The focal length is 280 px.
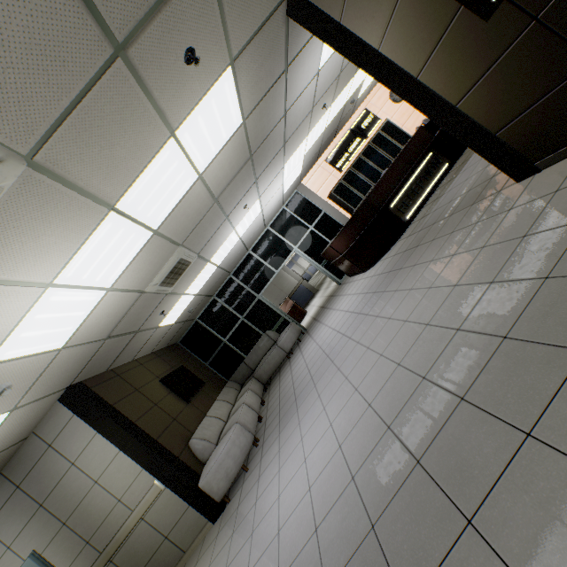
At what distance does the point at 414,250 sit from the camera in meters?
4.98

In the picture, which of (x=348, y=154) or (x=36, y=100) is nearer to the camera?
(x=36, y=100)

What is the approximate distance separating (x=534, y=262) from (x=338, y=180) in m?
8.17

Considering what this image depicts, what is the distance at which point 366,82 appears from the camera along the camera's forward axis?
8797 mm

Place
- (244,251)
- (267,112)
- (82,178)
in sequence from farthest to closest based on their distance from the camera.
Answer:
(244,251)
(267,112)
(82,178)

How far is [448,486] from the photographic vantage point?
1.54 metres

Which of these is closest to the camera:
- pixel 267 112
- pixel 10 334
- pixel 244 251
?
pixel 10 334

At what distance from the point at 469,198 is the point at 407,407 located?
348 centimetres

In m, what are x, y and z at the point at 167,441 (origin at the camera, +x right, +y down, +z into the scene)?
(-2.11, 2.89, 5.18)

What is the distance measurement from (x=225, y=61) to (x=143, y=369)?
21.1 ft

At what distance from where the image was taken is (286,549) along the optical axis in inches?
96.5

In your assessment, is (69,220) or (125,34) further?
(69,220)

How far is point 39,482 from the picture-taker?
4.66m

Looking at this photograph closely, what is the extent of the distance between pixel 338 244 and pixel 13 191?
20.3 feet

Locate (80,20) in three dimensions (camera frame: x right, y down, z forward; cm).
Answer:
(-121, -156, 168)

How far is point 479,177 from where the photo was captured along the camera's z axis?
4.49 m

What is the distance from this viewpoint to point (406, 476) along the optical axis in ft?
6.06

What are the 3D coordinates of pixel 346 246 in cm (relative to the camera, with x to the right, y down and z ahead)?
(158, -92, 709)

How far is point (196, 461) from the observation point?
5.23m

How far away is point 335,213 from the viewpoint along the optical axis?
10.0 m

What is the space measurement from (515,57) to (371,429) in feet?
10.9

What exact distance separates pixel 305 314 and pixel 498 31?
11.2m

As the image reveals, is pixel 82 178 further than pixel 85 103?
Yes
